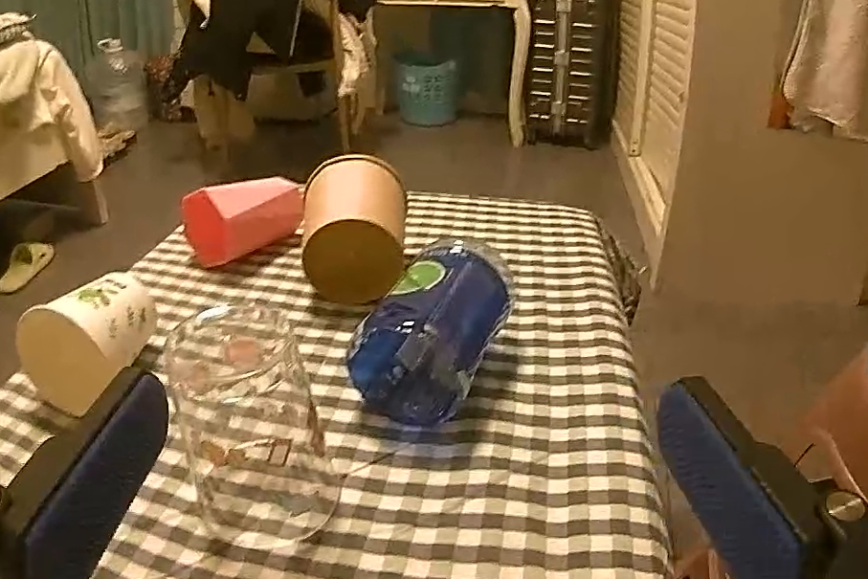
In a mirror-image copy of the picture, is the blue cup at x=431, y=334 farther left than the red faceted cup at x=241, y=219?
yes

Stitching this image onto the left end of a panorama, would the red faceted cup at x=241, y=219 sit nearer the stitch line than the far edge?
no

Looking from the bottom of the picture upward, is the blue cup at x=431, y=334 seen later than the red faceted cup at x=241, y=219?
no

